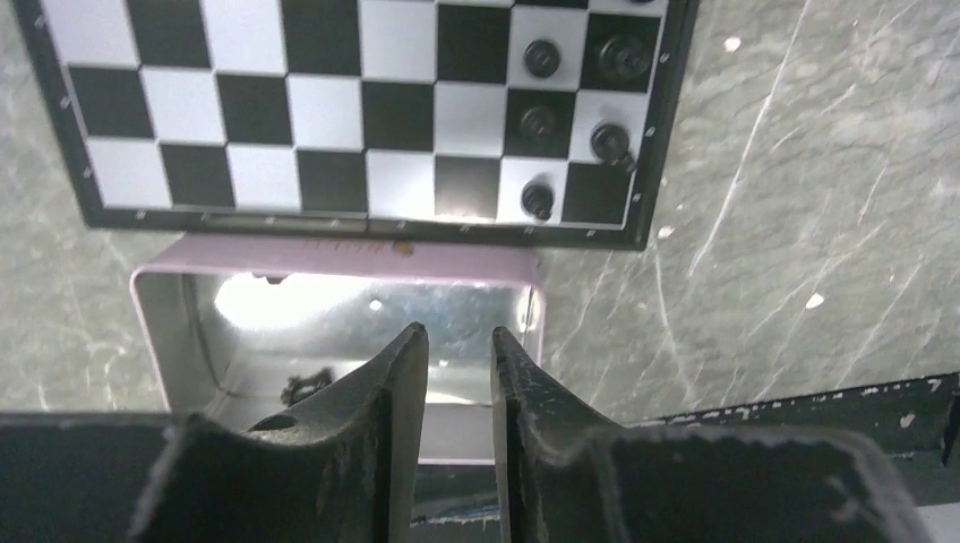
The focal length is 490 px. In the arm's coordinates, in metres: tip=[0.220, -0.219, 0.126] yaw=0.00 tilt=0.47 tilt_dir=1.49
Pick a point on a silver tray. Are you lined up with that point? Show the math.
Silver tray: pixel (339, 255)
Where the gripper would land: (459, 224)
Offset right in the image ≈ -0.058 m
Offset up in the image ≈ -0.011 m
Image right, in the arm's axes = (cos(yaw), sin(yaw)) = (cos(0.00), sin(0.00)) = (1.000, 0.000)
Image up, in the arm's axes = (-sin(yaw), cos(yaw)) = (0.000, 1.000)
Move = offset right * image right + offset up * image up = -0.058 * (1.000, 0.000) + (-0.011) * (0.000, 1.000) = (-0.058, -0.011) m
Goal = tip + move = (0.220, -0.219) + (-0.058, -0.011) = (0.162, -0.230) m
Distance to move = sqrt((-0.058)^2 + (-0.011)^2) = 0.059 m
Lined up (within 0.02 m)? 0.059 >= 0.02, so no
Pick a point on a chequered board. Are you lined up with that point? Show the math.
Chequered board: pixel (328, 112)
Where the gripper would land: (459, 224)
Offset right in the image ≈ -0.058 m
Offset up in the image ≈ 0.054 m
Image right, in the arm's axes = (cos(yaw), sin(yaw)) = (cos(0.00), sin(0.00)) = (1.000, 0.000)
Image up, in the arm's axes = (-sin(yaw), cos(yaw)) = (0.000, 1.000)
Move = offset right * image right + offset up * image up = -0.058 * (1.000, 0.000) + 0.054 * (0.000, 1.000) = (-0.058, 0.054) m
Goal = tip + move = (0.220, -0.219) + (-0.058, 0.054) = (0.162, -0.165) m
Distance to move = sqrt((-0.058)^2 + 0.054^2) = 0.079 m
Lined up (within 0.02 m)? 0.079 >= 0.02, so no
